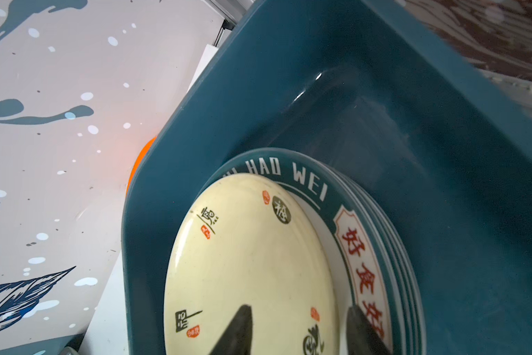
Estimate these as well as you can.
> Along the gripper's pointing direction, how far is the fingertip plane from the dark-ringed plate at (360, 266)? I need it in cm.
Around 1.8 cm
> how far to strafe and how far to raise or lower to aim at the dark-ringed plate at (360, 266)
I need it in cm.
Right by 2.9 cm / up by 0.7 cm
